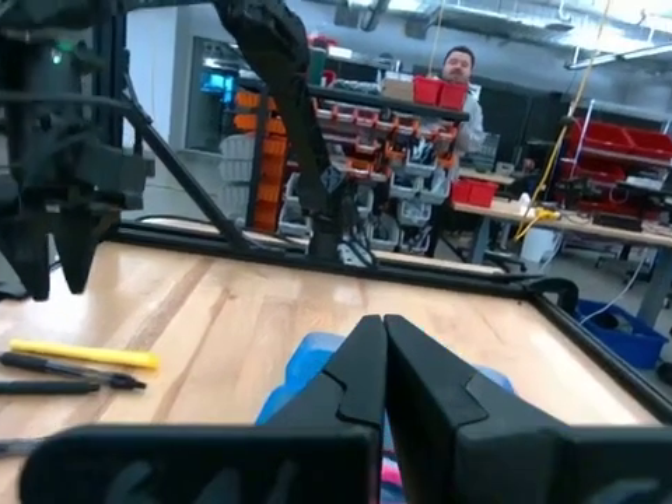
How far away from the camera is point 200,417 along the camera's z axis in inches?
14.69

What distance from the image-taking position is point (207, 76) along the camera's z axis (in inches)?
185.68

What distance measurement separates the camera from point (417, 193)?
2.38 meters

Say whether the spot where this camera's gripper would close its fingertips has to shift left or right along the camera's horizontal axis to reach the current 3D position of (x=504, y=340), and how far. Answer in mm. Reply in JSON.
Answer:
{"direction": "right", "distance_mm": 224}

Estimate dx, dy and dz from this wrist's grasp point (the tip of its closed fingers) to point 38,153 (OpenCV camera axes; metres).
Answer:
(-0.233, -0.093, 0.228)

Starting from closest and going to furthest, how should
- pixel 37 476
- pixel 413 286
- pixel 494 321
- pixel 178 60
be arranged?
pixel 37 476 → pixel 494 321 → pixel 413 286 → pixel 178 60

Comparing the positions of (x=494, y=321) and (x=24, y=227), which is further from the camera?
(x=494, y=321)

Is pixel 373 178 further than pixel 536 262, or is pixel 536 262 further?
pixel 536 262

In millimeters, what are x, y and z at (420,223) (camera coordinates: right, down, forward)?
(454, -154, 2436)

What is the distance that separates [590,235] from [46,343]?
267.9cm

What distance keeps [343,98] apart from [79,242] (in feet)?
6.93

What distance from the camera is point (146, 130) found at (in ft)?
2.31

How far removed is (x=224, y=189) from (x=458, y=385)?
2.99 metres

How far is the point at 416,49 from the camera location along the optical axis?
500.7 cm

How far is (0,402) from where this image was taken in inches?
13.74

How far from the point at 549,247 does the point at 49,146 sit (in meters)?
3.79

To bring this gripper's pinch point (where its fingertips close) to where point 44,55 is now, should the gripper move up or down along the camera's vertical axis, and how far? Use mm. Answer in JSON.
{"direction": "up", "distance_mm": 167}

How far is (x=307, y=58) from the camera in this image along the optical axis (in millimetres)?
547

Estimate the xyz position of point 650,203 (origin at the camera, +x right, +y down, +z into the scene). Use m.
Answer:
(2.439, -0.375, 3.487)

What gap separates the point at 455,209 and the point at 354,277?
1813mm

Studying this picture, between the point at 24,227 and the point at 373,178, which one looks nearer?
the point at 24,227

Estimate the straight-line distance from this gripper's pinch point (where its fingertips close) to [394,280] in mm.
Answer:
682

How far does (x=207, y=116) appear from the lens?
15.762 ft

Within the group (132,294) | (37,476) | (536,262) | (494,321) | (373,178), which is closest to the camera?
(37,476)

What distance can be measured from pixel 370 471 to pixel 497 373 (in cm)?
49.9

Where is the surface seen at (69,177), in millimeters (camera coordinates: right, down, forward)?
(-207, -58, 351)

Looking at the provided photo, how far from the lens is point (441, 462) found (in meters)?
0.06
